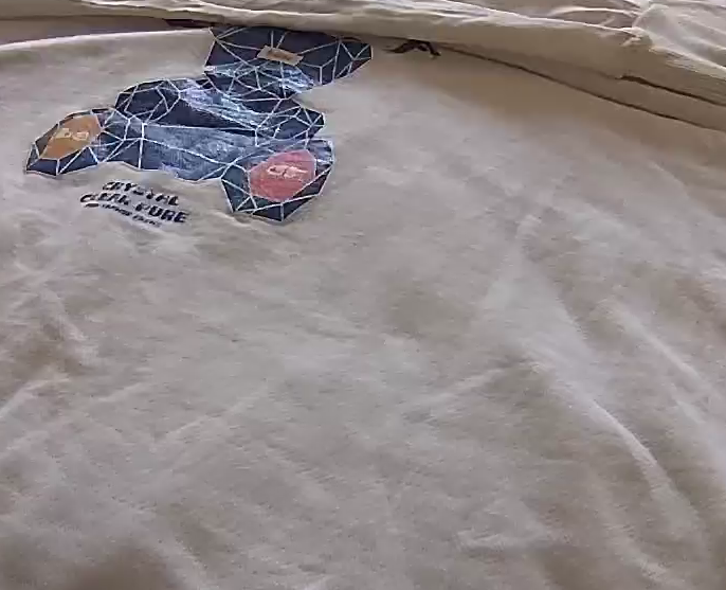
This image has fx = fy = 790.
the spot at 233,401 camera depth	6.9 inches
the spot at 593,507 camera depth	6.3 inches
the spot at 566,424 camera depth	6.9 inches
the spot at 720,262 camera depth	8.7 inches
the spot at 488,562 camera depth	5.9 inches
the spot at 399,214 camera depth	8.9 inches
